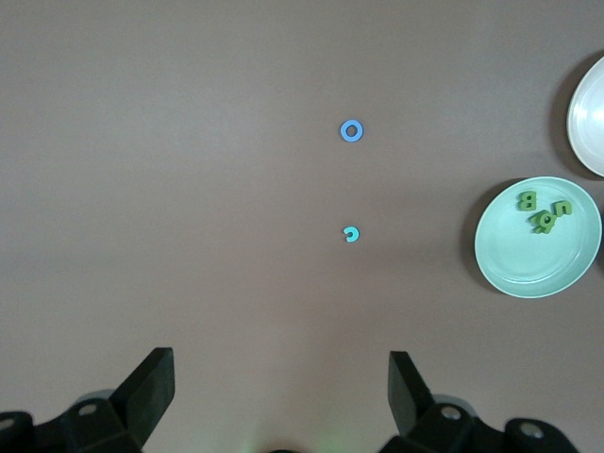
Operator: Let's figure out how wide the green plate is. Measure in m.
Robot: 0.197 m.
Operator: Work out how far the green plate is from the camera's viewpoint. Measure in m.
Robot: 0.601 m.
